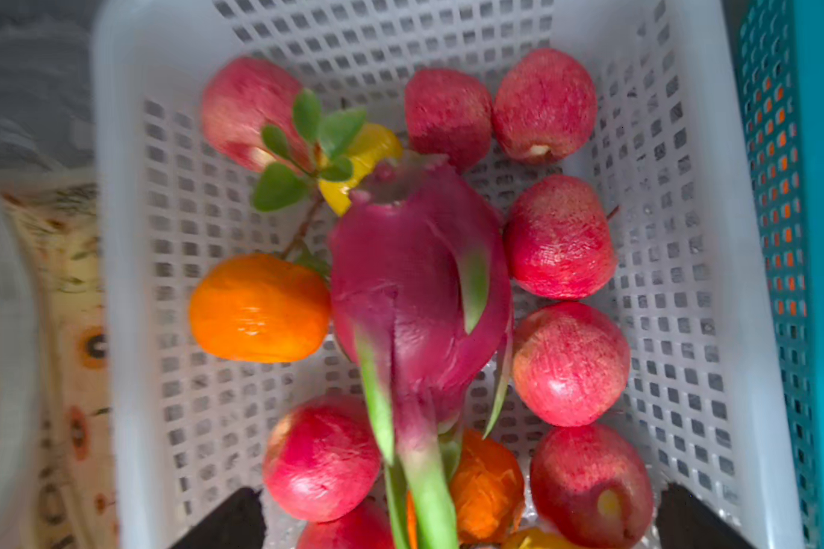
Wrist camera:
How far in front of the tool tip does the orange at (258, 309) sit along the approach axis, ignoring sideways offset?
9.5 centimeters ahead.
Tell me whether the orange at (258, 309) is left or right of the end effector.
Left for the orange at (258, 309).
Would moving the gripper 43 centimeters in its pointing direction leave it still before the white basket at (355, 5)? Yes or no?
no
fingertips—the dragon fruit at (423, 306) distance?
Distance is 8.2 centimeters.
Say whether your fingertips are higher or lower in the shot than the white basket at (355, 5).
The fingertips are lower in the shot.
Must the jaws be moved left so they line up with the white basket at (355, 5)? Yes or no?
yes
